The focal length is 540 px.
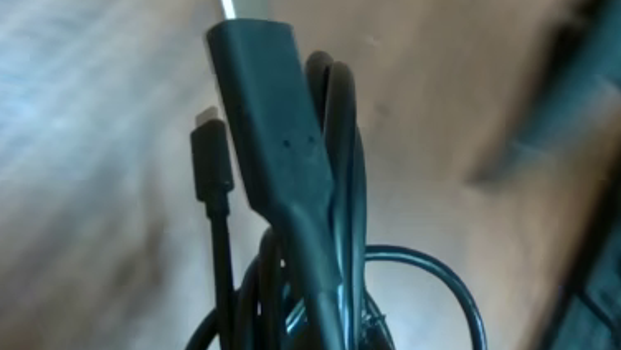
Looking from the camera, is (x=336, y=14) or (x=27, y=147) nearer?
(x=27, y=147)

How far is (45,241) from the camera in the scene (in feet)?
0.782

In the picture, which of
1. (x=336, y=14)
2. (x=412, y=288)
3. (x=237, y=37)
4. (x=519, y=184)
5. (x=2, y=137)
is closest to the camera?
(x=237, y=37)

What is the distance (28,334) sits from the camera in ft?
0.772

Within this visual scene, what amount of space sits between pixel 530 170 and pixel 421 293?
4.94 inches

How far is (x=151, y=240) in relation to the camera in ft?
0.847

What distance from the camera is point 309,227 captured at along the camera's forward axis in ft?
0.253

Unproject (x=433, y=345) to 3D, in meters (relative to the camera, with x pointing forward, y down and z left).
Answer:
(0.332, 0.106, -0.077)

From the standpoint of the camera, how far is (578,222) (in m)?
0.397

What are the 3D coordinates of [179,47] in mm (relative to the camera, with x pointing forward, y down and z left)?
(266, -63, 64)

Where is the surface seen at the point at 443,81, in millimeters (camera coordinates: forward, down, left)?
(340, -60, -86)

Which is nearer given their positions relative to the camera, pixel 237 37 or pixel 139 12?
pixel 237 37

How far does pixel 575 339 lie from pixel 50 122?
35.4 cm

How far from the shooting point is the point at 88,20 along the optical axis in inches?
9.74

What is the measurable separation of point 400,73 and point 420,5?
0.048 m

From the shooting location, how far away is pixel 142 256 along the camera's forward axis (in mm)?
256

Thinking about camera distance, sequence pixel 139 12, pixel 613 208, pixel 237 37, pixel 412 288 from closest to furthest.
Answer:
pixel 237 37 < pixel 139 12 < pixel 412 288 < pixel 613 208

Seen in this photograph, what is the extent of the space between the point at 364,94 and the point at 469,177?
0.095m

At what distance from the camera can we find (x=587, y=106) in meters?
0.110

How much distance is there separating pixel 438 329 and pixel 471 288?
0.037 metres

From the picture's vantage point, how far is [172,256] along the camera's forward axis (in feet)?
0.862

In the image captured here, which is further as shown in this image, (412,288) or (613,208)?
(613,208)
